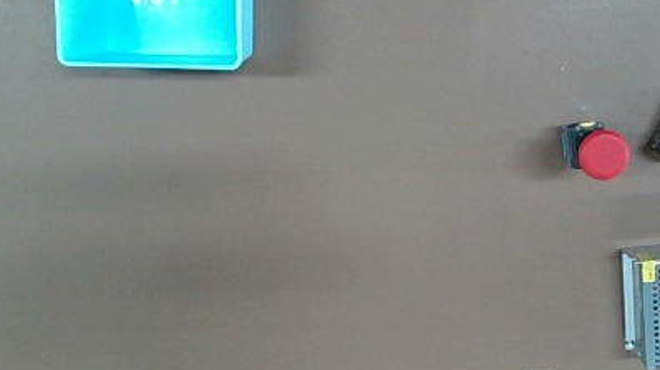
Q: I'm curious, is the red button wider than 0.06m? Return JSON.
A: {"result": false}
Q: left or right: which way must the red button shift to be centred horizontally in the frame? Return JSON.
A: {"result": "left"}
